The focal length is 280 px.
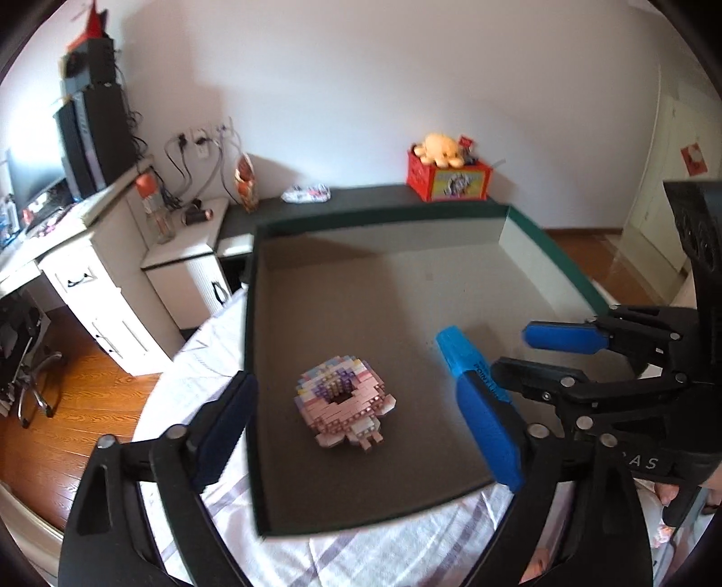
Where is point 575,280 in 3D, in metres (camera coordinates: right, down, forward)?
(0.206, -0.016, 0.199)

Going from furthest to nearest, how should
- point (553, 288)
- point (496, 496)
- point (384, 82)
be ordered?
point (384, 82) → point (553, 288) → point (496, 496)

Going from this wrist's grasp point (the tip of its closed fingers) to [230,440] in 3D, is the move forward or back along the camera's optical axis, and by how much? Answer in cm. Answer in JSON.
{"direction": "back", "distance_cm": 5.1}

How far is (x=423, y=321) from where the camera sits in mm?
225

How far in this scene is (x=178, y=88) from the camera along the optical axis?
67.0 cm

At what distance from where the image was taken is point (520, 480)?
53mm

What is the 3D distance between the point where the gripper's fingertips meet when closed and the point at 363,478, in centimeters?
7.0

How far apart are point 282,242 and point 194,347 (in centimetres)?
12.3

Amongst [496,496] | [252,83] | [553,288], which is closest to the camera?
[496,496]

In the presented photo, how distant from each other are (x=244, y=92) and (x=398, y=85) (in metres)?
0.612

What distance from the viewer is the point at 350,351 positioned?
0.663 feet

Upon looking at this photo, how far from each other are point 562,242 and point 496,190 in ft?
2.878

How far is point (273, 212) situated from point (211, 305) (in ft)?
1.407

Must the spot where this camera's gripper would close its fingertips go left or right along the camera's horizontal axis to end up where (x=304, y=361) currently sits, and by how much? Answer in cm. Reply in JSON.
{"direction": "left", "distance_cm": 3.5}

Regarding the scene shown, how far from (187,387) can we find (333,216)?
0.193 metres

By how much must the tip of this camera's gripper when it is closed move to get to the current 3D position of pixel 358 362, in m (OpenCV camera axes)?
(0.002, 0.006, 0.038)

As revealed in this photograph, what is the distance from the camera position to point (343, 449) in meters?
0.148

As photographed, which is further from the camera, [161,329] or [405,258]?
[161,329]

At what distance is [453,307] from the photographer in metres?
0.235

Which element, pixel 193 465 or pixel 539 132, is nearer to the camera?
pixel 193 465

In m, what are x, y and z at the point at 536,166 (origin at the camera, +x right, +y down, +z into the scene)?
(1.091, -0.783, 1.265)

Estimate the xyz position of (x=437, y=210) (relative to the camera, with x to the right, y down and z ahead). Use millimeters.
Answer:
(84, -88, 265)

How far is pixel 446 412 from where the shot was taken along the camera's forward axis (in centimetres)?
16.7

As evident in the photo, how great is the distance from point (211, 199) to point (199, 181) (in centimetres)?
10.6

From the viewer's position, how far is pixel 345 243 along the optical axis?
265 millimetres

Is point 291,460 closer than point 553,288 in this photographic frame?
Yes

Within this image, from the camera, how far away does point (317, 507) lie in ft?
0.396
